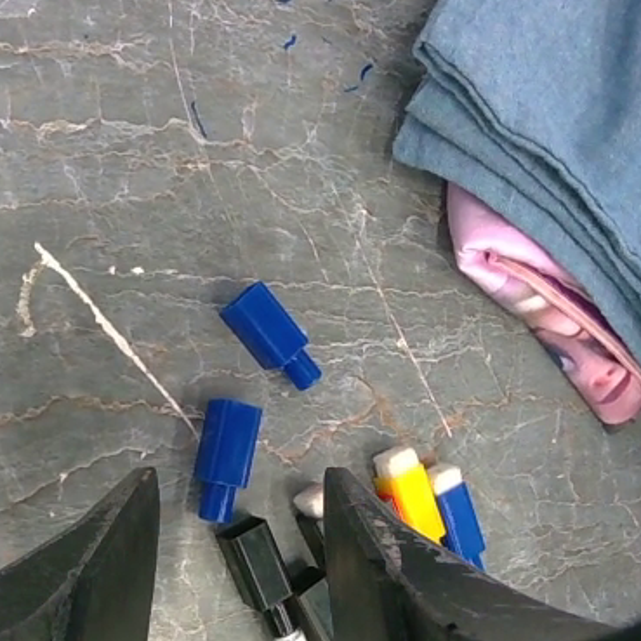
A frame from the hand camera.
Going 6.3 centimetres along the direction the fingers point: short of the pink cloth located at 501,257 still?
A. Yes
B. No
A
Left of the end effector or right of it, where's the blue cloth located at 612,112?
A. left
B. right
B
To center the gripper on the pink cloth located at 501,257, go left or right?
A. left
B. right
B
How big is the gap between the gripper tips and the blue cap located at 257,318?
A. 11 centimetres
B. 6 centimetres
B
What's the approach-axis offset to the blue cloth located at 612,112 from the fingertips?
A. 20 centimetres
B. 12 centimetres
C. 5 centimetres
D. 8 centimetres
B
